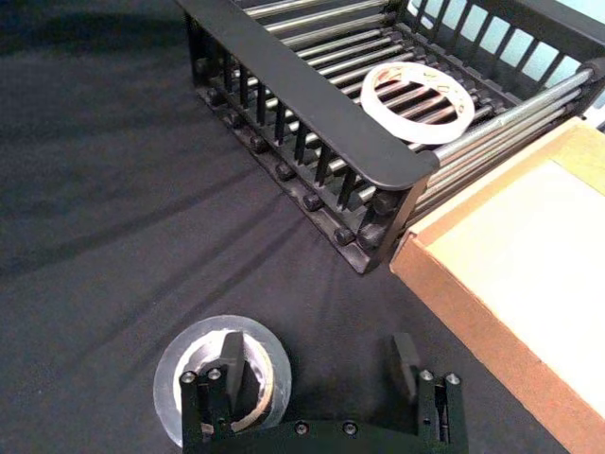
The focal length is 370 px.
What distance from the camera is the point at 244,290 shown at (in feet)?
0.705

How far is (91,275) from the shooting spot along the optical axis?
0.209 metres

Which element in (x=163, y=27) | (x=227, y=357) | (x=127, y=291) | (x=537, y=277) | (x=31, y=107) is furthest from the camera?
(x=163, y=27)

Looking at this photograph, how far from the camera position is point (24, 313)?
0.193 m

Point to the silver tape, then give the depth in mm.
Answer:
(209, 352), 175 mm

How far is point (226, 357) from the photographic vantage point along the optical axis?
6.57 inches

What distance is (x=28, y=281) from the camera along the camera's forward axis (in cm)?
20.3

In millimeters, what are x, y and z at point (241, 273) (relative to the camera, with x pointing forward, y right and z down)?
(221, -38, 24)

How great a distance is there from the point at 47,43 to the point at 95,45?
1.56 inches

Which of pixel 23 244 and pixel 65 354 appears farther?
pixel 23 244

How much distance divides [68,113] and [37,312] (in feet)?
0.551

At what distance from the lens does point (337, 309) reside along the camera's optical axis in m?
0.215

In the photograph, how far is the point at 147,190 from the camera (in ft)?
0.819

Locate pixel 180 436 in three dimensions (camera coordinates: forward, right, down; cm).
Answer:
(14.8, -5.0, 8.2)

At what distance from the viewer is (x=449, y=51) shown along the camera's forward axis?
0.357 metres

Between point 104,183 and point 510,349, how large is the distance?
10.29 inches

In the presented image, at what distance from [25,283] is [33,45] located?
251 mm

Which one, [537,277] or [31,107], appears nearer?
[537,277]
